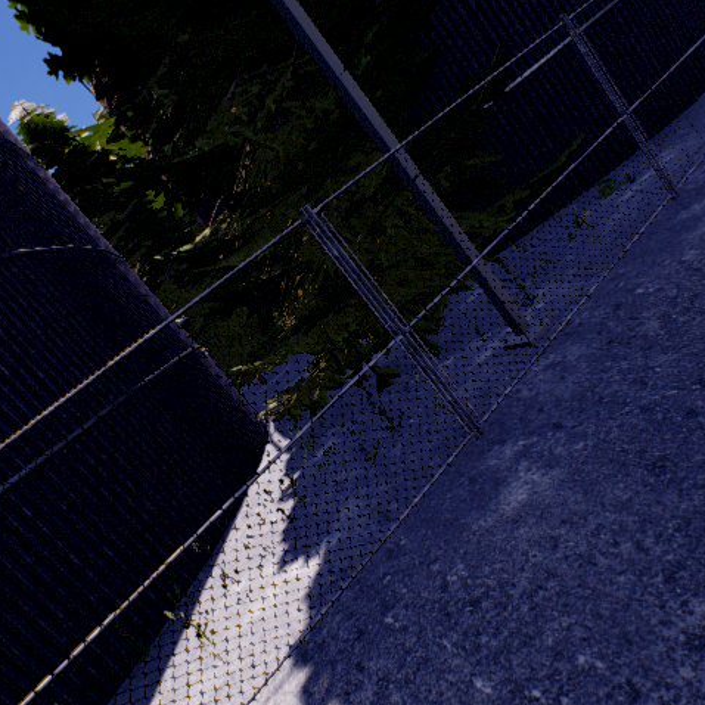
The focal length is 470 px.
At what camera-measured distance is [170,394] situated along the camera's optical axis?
362 inches

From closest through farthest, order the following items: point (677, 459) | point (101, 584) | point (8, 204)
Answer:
1. point (677, 459)
2. point (101, 584)
3. point (8, 204)

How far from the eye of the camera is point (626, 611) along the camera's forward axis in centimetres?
310

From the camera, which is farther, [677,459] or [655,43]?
[655,43]

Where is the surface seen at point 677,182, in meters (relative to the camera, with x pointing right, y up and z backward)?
(4.91, 2.59, -7.45)

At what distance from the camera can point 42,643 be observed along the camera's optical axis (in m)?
5.67

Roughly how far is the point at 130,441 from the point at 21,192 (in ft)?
18.7

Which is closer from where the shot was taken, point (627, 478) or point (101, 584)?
point (627, 478)

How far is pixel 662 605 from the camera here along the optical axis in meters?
3.03

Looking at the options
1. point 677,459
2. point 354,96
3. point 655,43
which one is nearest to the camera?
point 677,459

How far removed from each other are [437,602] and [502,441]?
1.84 m

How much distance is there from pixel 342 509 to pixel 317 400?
350 cm

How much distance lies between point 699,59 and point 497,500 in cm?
1302

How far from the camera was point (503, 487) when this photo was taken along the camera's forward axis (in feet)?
14.6

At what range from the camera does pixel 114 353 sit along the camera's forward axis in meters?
8.50

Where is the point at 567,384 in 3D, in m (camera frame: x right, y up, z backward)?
(2.30, -0.34, -5.24)

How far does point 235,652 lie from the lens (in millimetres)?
5004

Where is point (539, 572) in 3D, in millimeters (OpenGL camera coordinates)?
(1359, -1622, -3555)

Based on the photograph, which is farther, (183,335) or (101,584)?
(183,335)

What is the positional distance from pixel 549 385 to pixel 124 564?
628cm

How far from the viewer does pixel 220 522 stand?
329 inches

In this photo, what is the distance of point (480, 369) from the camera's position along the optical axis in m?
6.94

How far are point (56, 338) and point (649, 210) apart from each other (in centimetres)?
987
